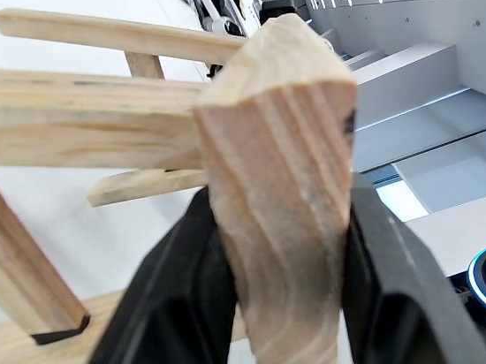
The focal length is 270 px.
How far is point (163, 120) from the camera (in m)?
0.068
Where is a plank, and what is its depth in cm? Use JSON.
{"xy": [272, 121], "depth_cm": 5.6}
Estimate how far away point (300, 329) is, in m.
0.074
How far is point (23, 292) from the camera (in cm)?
10.9
